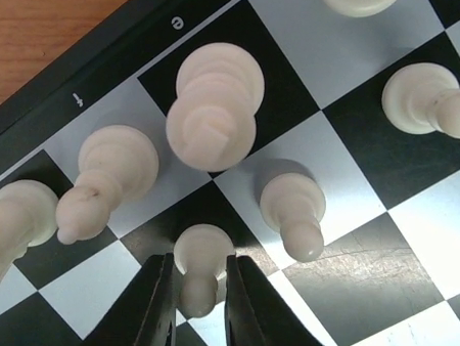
how do i move the hand so it points straight at the upright pawn at [202, 247], left/right and up/down
I need it in cm.
Answer:
0.0 cm right and 0.5 cm up
Tell me how much farther the gripper must advance to line up with the upright pawn at [202, 247]. I need it in cm.
Answer:
0.6 cm
